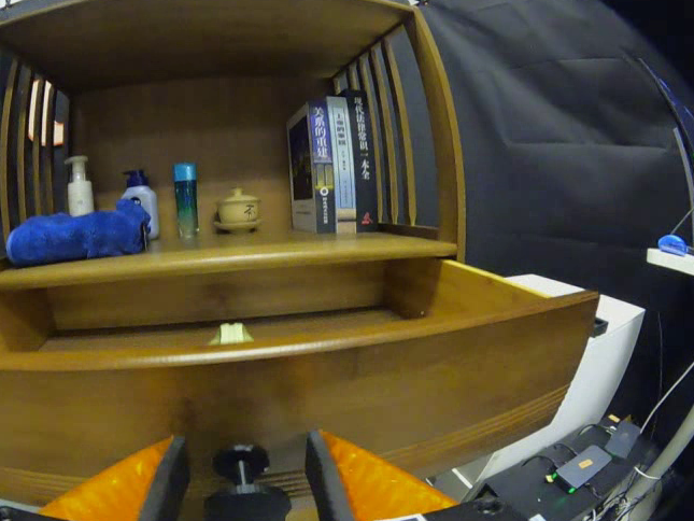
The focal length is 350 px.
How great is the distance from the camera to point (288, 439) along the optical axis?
14.3 centimetres

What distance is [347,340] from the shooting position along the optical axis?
144 mm

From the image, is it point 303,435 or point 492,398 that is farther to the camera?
point 492,398

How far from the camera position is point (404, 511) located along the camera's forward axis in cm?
7.7

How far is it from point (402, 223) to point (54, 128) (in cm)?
63.4

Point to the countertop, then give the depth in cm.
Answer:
(300, 252), 33.9 cm

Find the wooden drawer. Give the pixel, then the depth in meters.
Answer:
(65, 413), 0.101 meters

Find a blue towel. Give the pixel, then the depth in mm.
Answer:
[76, 234], 303 mm

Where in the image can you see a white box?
(597, 361)

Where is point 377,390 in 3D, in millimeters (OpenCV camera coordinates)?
(17, 68, 155)

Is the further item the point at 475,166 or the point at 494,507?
the point at 475,166

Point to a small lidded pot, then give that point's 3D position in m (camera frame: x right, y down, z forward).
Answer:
(238, 209), at (-0.179, -0.102, 0.572)

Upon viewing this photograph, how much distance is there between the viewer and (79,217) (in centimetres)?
31.3

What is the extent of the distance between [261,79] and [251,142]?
17.2 cm

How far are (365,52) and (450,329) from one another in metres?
0.597

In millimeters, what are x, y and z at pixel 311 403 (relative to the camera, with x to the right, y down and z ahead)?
(-13, 71, 143)

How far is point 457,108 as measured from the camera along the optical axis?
1.193m

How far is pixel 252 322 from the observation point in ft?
1.525

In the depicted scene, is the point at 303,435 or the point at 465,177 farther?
the point at 465,177

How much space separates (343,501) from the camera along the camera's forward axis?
0.083 metres

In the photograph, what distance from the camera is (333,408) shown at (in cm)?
14.8

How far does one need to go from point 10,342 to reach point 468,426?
1.484 feet
